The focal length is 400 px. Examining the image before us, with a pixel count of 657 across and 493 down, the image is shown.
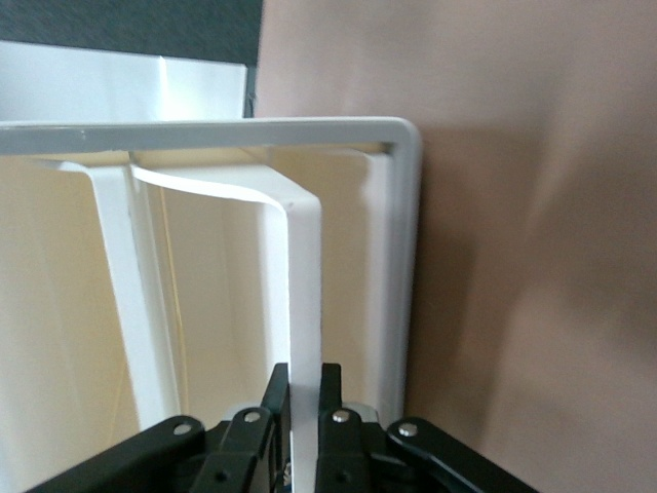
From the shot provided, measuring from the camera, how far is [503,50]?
17.5 centimetres

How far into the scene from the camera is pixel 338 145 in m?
0.213

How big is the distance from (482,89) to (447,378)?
6.13 inches

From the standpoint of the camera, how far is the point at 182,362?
0.238 metres

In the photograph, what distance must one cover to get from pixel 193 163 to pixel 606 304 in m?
0.183

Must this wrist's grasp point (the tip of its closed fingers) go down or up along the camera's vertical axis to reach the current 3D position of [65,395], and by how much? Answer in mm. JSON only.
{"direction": "down", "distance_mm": 31}

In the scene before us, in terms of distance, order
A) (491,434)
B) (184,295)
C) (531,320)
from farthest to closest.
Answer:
(184,295)
(491,434)
(531,320)

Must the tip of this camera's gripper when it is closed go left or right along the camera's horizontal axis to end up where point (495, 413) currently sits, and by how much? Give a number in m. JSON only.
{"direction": "right", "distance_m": 0.091}

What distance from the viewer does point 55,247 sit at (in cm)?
22.7

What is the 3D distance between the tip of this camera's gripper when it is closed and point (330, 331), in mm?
109

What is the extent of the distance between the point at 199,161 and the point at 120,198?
4.0cm

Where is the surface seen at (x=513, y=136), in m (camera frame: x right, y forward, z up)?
(0.080, 0.174, 0.050)

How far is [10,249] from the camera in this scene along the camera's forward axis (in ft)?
0.688

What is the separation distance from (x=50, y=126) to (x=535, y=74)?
0.659ft

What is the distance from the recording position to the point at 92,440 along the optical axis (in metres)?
0.275

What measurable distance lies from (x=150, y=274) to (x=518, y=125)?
0.598ft

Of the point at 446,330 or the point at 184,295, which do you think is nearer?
the point at 446,330

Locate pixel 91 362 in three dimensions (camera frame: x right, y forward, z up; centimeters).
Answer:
(-15.9, 26.2, -7.4)

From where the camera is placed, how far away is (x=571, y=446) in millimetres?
157

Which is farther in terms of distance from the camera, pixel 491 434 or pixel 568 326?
pixel 491 434

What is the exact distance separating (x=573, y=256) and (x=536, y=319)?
33mm

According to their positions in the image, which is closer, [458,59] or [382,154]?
[458,59]

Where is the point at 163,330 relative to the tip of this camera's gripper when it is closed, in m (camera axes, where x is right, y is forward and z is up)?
(-0.074, 0.035, 0.022)

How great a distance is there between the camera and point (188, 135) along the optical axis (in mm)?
180

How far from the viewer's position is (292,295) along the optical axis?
137mm

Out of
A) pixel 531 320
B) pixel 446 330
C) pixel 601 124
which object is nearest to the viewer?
pixel 601 124

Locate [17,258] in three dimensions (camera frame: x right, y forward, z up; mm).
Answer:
(-170, 214, -4)
